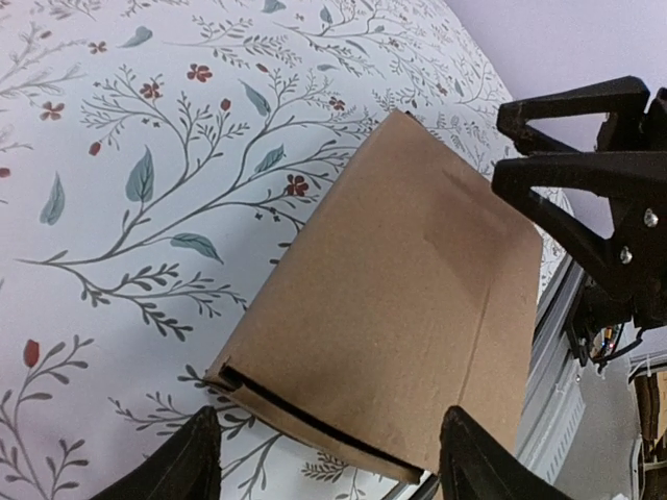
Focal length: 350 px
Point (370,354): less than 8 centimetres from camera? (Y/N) N
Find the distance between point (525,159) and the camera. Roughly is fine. I'd say 12 centimetres.
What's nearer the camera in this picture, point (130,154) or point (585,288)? Going with point (130,154).
